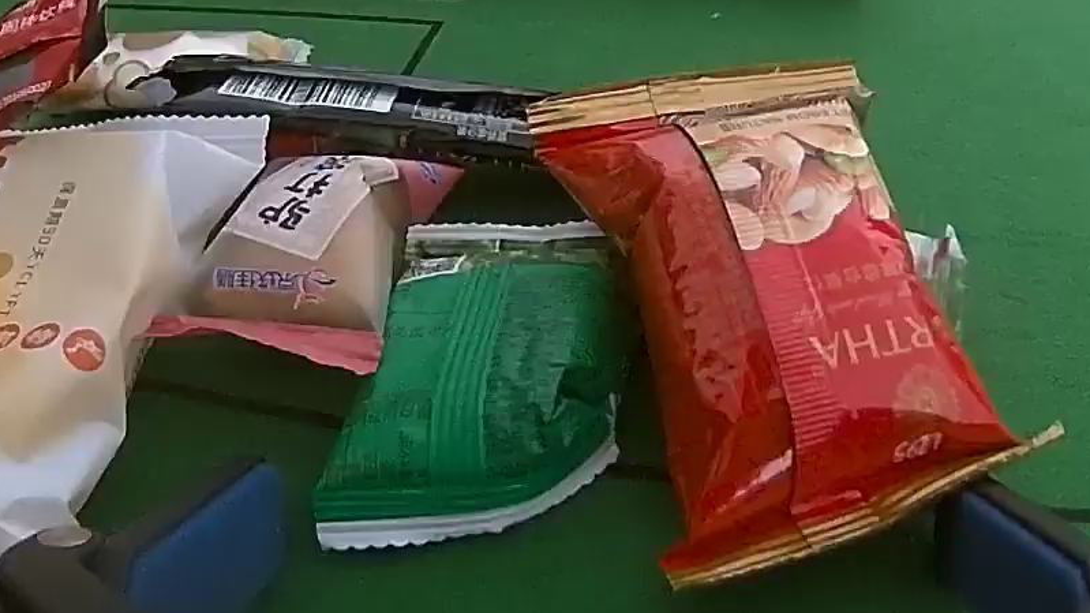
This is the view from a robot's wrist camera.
If a vertical crop line were drawn between the red packet at pixel column 820, row 397 and the green packet at pixel column 487, row 410, which side, left or right, should you keep to retain the green packet at pixel column 487, row 410? left
If this photo were flipped top-to-bottom, which side of the red packet at pixel column 820, row 397 would the green packet at pixel column 487, row 410 be on: left or right? left
